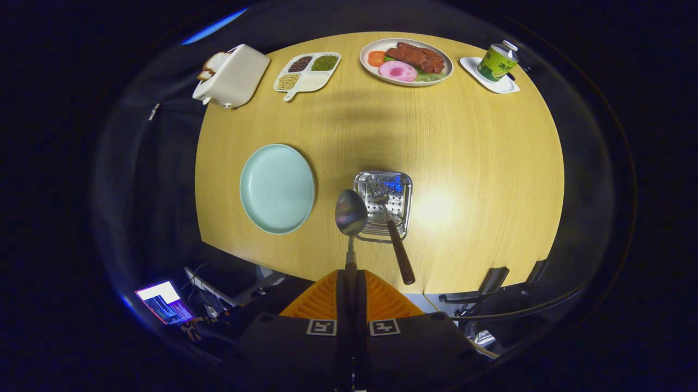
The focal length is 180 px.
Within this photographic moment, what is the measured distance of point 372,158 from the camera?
31.1cm

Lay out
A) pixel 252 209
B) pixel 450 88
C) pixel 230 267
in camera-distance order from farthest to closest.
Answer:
1. pixel 230 267
2. pixel 252 209
3. pixel 450 88

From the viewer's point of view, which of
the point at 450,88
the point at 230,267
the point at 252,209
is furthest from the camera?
the point at 230,267

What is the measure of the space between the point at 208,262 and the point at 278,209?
1.228 metres

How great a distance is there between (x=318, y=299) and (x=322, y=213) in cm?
27.0

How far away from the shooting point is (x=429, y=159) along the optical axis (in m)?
0.284

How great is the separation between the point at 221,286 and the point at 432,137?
5.467 ft

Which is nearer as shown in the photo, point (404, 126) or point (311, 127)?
point (404, 126)

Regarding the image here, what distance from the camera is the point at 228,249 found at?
0.471m

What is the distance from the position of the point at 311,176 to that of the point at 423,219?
22.6cm

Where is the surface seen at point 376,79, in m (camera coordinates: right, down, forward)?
(0.048, -0.294, 0.281)

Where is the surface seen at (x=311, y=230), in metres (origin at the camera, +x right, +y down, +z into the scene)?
(-0.089, 0.066, 0.367)

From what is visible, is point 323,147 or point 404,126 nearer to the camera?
point 404,126

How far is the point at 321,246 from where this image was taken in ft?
1.206

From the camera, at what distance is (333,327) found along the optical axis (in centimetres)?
6.0

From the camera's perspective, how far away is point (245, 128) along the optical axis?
376mm

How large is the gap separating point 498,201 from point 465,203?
2.98 inches

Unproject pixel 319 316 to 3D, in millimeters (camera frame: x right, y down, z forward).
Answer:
(-18, 68, 74)

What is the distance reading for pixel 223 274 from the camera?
1.049 m

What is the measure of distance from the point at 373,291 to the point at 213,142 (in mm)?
635

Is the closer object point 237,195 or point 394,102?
point 394,102

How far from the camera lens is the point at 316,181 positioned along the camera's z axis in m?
0.347

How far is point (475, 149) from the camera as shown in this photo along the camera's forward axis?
0.256 meters
